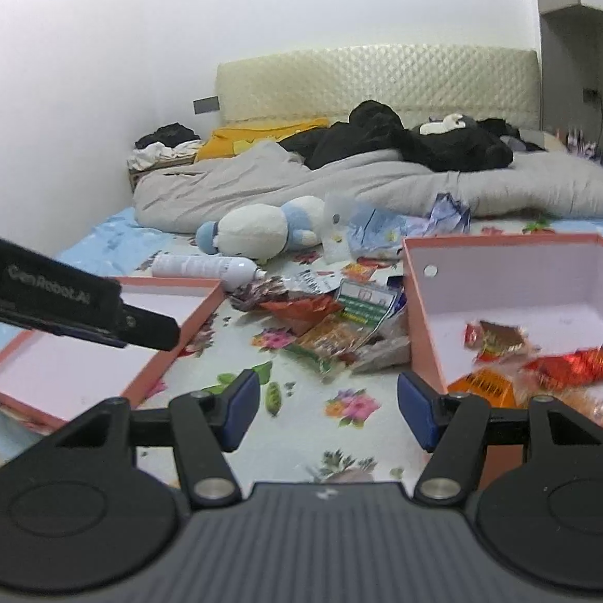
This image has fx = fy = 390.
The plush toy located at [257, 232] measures 106 mm across.
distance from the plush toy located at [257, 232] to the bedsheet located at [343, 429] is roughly 407 mm
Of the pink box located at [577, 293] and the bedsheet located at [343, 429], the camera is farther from the pink box.
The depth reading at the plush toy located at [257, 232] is 669 mm.
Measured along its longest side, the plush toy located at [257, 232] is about 244 mm.
